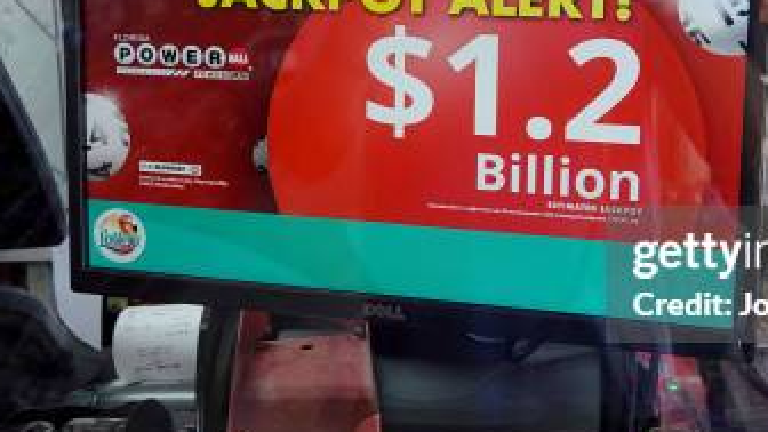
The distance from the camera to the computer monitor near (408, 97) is 926 mm.
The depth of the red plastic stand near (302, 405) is 958 mm.
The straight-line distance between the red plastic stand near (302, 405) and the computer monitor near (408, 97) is 214 mm.
